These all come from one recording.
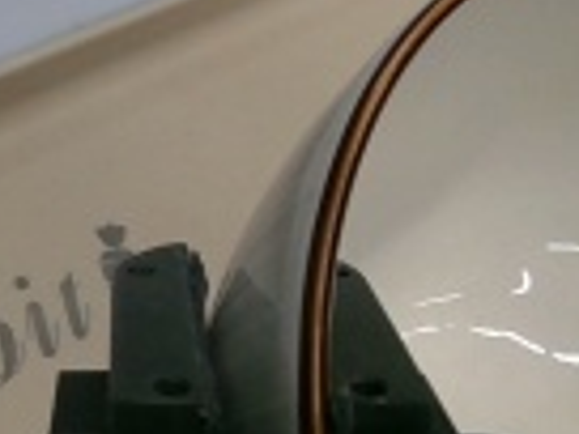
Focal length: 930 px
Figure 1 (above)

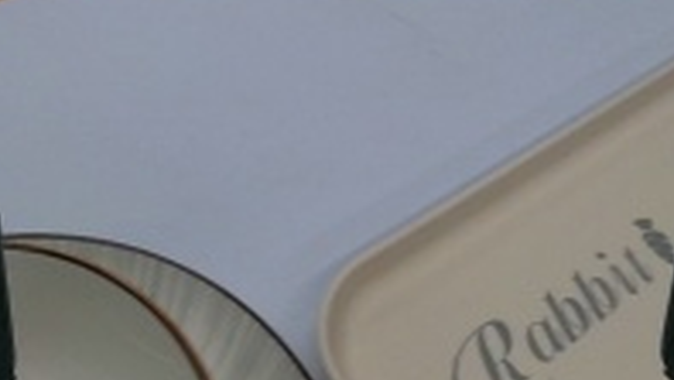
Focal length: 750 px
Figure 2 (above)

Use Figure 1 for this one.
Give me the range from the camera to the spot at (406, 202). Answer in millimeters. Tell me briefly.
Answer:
129 millimeters or so.
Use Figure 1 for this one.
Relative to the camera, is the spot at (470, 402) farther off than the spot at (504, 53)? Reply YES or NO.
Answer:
YES
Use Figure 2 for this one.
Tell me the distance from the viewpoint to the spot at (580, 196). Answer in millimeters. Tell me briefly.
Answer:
Looks like 273 millimeters.
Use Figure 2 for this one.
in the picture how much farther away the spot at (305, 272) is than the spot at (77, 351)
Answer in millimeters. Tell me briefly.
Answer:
Close to 39 millimeters.
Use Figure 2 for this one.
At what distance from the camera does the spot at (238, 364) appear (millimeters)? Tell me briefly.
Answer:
About 197 millimeters from the camera.
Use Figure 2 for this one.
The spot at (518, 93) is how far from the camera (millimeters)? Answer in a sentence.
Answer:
It's 314 millimeters away.
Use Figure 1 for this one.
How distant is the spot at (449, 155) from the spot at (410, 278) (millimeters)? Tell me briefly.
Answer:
About 22 millimeters, straight-line.
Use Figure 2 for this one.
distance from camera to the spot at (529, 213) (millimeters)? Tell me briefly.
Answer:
267 millimeters.
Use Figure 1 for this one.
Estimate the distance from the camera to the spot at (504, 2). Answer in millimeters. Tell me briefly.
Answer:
101 millimeters, roughly.
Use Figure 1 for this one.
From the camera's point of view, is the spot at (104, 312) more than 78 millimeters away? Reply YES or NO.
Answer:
YES
